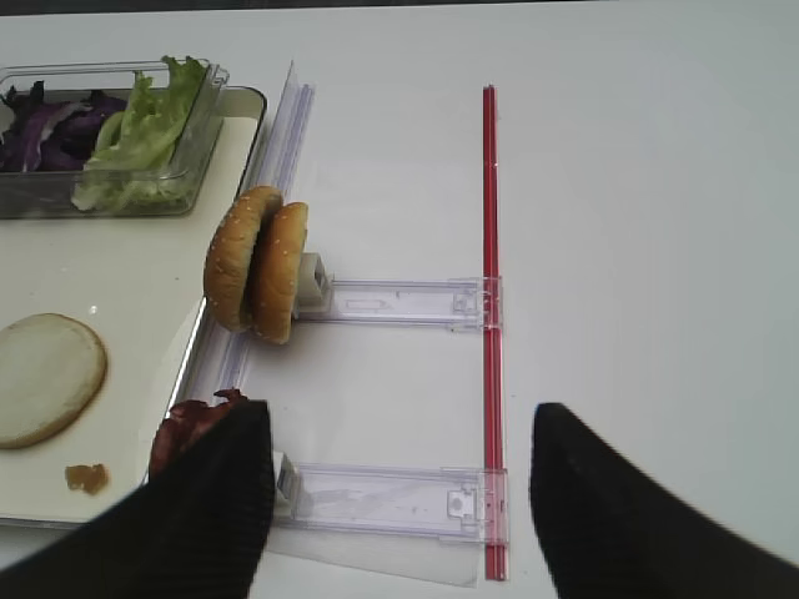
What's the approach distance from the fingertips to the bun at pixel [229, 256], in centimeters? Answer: 21.2 cm.
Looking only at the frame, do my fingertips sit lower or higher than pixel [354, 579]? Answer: Higher.
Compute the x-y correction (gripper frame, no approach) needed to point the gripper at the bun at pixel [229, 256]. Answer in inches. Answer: 3.6 in left, 1.4 in down.
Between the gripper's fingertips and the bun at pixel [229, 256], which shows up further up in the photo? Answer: The bun at pixel [229, 256].
